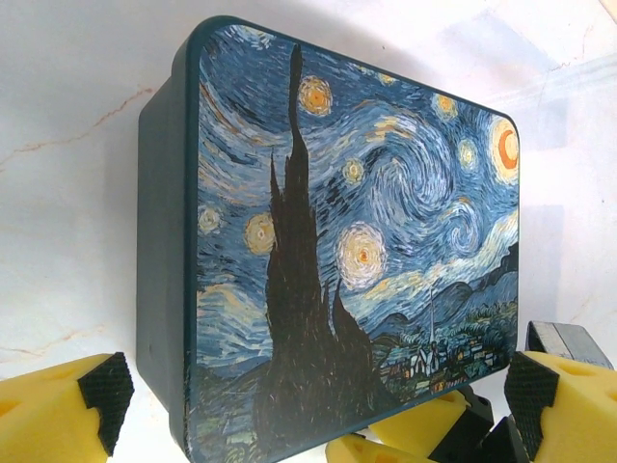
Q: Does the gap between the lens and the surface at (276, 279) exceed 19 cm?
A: No.
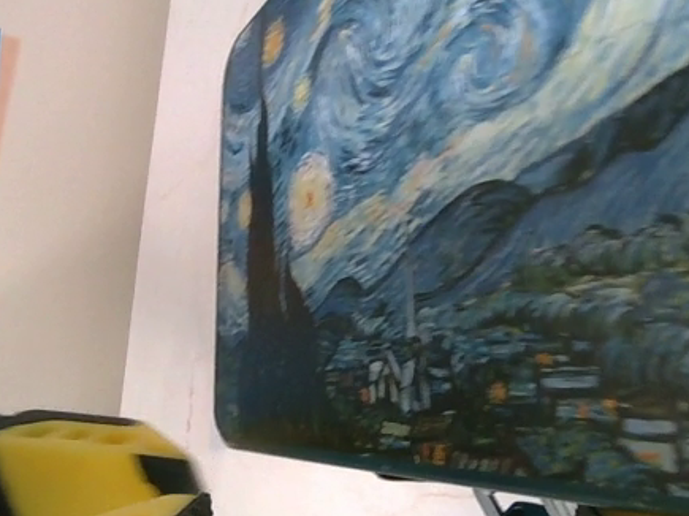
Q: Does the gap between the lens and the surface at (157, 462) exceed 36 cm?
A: No.
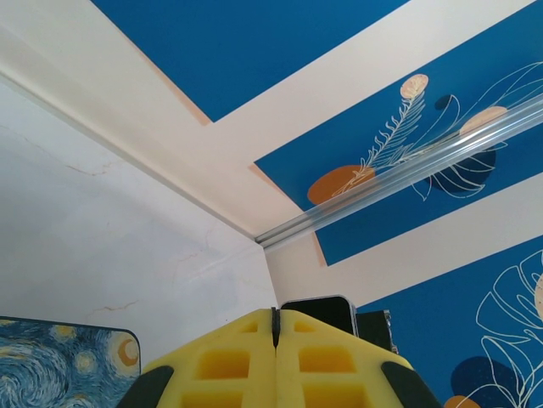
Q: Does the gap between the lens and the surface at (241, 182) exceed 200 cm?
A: No.
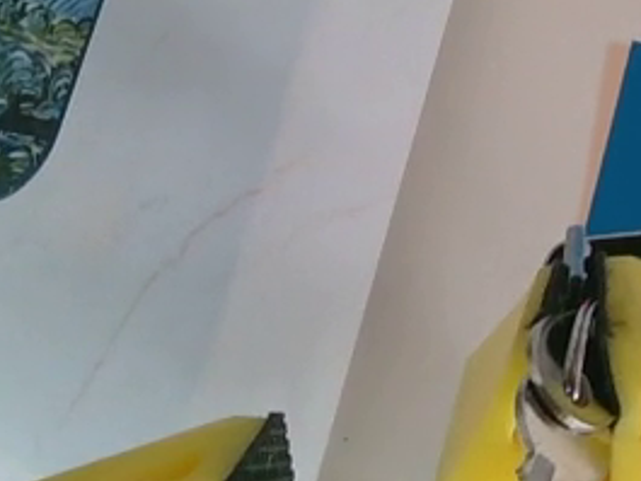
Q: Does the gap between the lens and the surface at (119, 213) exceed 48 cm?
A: No.
